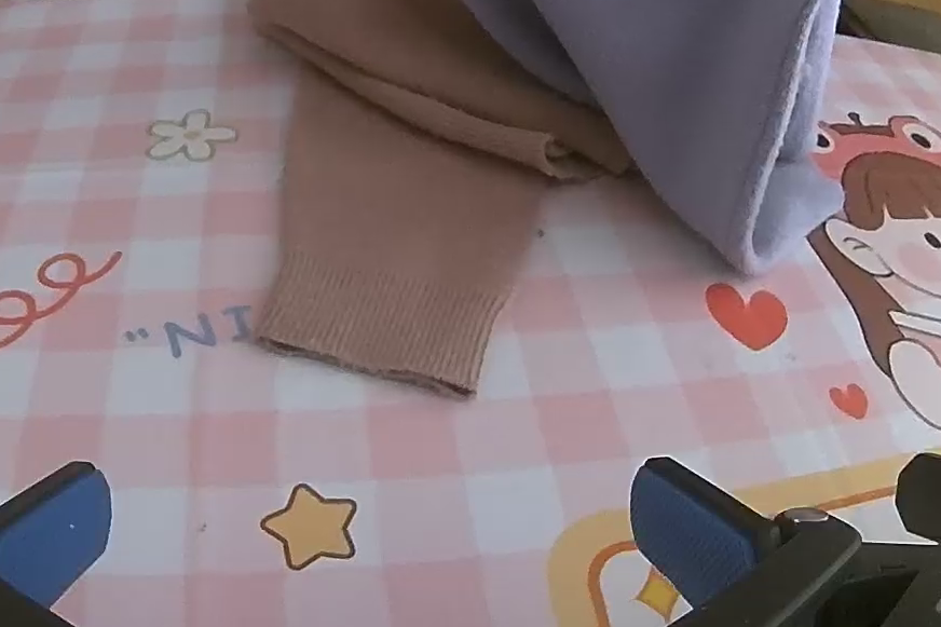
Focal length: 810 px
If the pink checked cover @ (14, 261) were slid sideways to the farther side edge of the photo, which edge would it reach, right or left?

right

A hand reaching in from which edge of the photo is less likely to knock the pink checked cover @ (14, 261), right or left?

right

